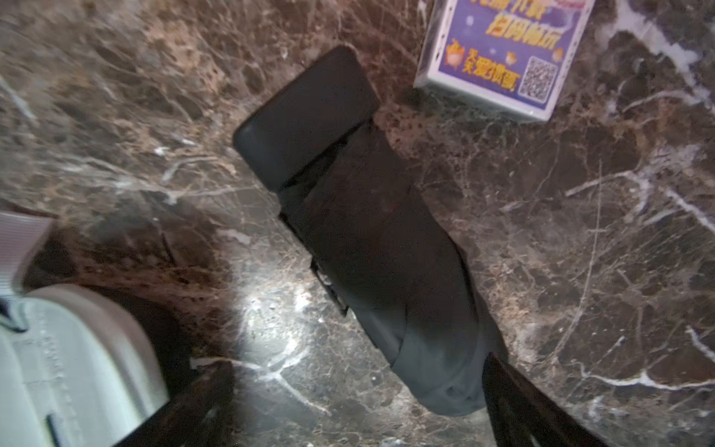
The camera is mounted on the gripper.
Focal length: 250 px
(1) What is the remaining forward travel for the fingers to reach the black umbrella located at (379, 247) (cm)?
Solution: 1.9 cm
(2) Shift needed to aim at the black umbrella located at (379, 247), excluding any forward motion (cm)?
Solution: 0.4 cm to the right, then 4.1 cm up
